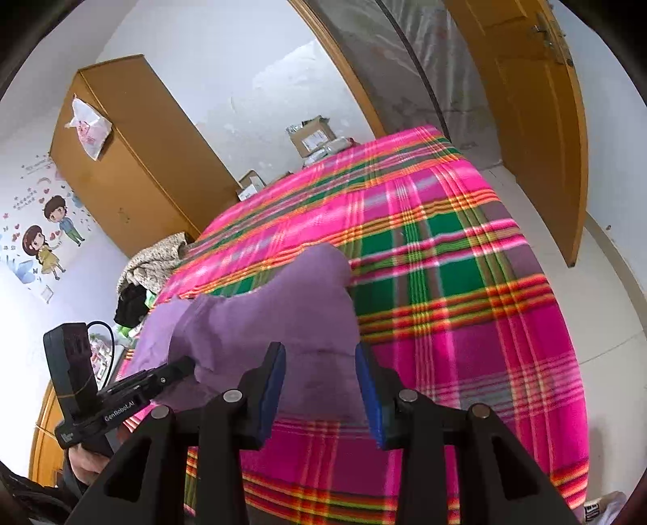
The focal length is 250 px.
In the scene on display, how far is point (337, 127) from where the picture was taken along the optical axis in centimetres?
118.7

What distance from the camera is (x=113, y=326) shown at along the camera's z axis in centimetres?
117.3

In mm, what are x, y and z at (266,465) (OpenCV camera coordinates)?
(-42, 140, 150)

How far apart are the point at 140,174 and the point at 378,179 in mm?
1203

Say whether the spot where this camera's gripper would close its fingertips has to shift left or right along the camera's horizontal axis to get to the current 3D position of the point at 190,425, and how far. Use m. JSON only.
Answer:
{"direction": "left", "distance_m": 0.045}

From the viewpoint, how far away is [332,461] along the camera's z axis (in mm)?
134

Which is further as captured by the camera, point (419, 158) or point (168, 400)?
point (419, 158)

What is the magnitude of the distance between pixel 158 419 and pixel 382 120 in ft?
5.140

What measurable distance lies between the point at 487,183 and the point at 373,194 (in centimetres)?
16.8

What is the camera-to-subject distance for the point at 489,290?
0.159m

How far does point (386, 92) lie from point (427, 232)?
1.491 meters

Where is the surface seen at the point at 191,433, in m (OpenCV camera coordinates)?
(-0.043, 0.050, 0.063)

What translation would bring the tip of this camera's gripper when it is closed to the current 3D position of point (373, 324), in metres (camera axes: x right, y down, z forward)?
(0.042, -0.003, 0.068)

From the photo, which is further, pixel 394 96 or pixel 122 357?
pixel 394 96

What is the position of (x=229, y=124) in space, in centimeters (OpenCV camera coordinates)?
(-56.3, -98.8, 122.8)

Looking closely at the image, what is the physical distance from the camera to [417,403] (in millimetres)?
71

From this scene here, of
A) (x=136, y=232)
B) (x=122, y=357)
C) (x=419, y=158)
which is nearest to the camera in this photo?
(x=419, y=158)

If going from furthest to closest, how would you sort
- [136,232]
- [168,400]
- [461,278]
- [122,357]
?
[136,232] → [122,357] → [168,400] → [461,278]

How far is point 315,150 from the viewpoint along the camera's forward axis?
3.884ft

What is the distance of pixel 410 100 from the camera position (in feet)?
3.844

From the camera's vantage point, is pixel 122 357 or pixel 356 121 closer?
pixel 122 357

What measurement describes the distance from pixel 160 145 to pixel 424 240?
1432 millimetres

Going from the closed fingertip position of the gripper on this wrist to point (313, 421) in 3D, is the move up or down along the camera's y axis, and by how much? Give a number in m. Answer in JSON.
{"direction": "down", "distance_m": 0.065}

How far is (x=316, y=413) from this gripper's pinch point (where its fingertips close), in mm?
66

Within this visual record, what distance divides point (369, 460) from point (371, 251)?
0.202 meters

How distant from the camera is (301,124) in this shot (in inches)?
47.40

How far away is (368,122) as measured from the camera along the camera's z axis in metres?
1.133
